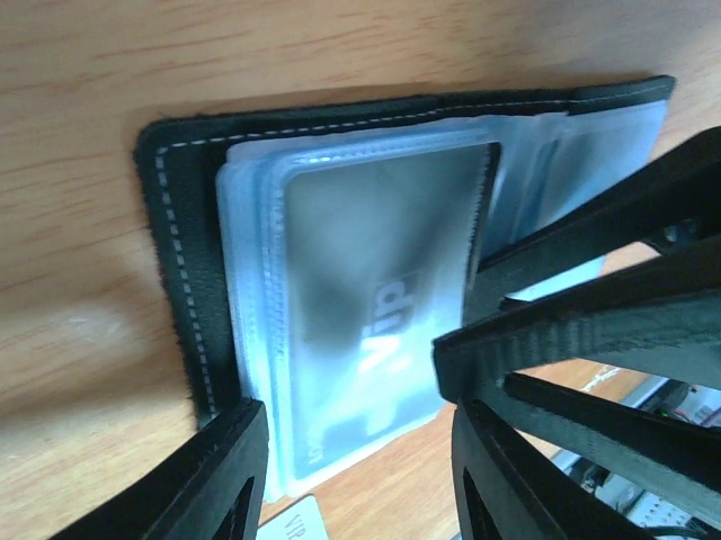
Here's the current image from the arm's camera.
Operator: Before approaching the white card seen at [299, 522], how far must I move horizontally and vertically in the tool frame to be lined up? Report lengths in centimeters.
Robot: 2.1 centimeters left / 7.5 centimeters down
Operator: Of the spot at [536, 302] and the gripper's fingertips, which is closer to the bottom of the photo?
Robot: the gripper's fingertips
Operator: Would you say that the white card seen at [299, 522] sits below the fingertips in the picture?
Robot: yes
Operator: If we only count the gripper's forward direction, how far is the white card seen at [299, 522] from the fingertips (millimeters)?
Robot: roughly 27 millimeters
